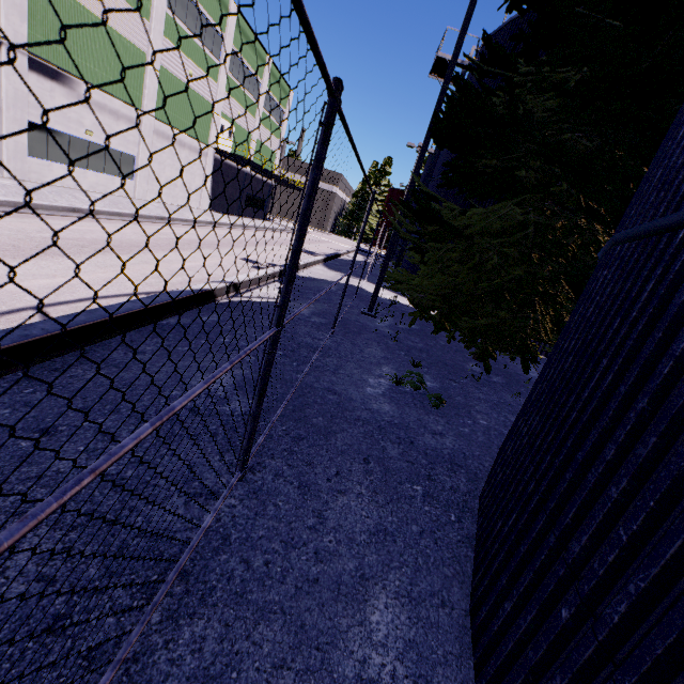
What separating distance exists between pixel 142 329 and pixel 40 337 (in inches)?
76.6

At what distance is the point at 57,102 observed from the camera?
1595cm

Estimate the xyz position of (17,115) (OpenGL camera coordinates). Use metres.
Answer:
(-13.67, 9.53, -14.41)

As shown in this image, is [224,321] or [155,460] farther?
[224,321]

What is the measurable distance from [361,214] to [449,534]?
73.9m

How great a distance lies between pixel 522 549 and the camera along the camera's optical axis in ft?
7.16

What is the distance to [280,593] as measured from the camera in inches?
90.2

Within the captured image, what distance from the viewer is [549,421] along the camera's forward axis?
2.65 metres

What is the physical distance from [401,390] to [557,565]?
14.0ft

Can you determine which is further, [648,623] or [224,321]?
[224,321]

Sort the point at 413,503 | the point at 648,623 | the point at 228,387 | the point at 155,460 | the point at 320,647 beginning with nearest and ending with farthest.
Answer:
the point at 648,623 → the point at 320,647 → the point at 155,460 → the point at 413,503 → the point at 228,387

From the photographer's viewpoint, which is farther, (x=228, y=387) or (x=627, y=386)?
(x=228, y=387)

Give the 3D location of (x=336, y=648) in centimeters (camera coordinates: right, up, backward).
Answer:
(-4, -187, -209)

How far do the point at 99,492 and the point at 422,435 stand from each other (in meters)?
3.71

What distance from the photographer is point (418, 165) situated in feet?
31.2

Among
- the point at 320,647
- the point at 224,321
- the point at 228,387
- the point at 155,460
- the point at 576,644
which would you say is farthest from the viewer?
the point at 224,321

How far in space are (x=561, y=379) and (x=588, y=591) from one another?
1667 millimetres

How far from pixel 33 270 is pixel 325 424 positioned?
6501mm

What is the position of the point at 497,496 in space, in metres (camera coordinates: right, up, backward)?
(1.44, -1.43, -3.17)

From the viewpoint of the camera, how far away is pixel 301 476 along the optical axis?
11.1 feet

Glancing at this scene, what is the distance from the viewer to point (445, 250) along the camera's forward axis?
27.9ft

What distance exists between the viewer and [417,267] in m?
18.0

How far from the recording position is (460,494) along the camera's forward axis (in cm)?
384
